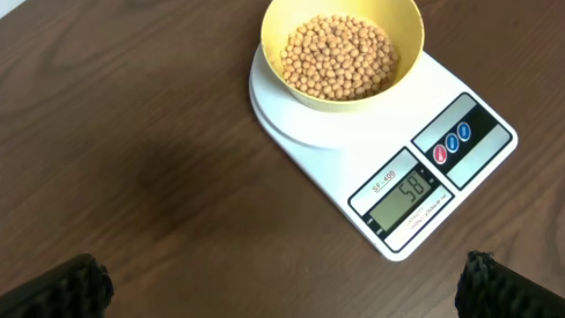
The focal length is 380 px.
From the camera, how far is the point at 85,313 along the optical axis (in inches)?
3.51

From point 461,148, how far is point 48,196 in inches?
14.42

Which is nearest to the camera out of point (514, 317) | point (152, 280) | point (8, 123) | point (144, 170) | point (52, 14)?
point (514, 317)

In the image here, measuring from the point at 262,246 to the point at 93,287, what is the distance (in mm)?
223

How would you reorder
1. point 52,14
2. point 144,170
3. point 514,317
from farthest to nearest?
point 52,14
point 144,170
point 514,317

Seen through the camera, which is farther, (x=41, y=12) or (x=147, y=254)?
(x=41, y=12)

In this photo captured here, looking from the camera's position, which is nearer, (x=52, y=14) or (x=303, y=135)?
(x=303, y=135)

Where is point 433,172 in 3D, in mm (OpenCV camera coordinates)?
(121, 11, 300)

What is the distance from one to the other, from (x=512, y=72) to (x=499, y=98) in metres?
0.032

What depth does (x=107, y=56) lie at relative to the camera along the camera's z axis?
0.390 m

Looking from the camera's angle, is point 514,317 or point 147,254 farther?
point 147,254

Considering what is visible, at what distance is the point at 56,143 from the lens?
36.3cm

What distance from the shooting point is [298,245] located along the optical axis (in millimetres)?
310

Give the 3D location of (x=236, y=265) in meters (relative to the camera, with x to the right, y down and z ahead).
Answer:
(-0.037, 0.087, 0.310)

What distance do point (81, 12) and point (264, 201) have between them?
30.1 centimetres

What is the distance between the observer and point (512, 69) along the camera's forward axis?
0.341 meters

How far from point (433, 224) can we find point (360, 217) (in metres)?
0.057

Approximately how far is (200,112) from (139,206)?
0.333 ft

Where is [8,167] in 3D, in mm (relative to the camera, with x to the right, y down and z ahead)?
(-262, 8, 360)

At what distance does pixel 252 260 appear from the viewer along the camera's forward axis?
0.310m

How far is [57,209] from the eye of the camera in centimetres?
34.1

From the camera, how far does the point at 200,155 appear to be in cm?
34.4

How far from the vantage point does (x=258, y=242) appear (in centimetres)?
31.4
